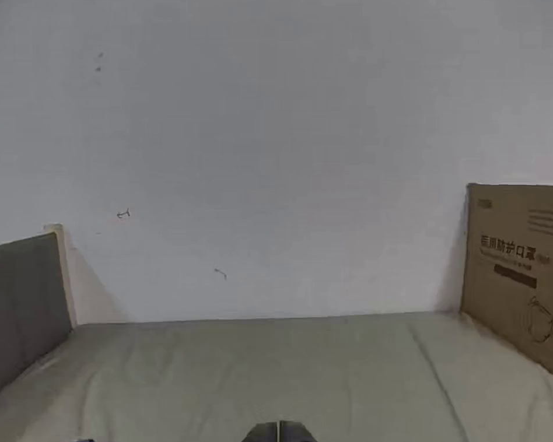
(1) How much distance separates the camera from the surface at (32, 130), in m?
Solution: Looks like 1.032 m.
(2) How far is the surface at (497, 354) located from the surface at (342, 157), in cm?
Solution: 78.4 cm
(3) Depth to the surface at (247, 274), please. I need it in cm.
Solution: I'd estimate 111.3 cm.
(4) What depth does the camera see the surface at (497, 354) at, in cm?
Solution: About 74.7 cm.
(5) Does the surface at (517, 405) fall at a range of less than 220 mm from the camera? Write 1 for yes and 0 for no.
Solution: 0
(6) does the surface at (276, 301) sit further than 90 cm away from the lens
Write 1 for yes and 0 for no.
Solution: 1
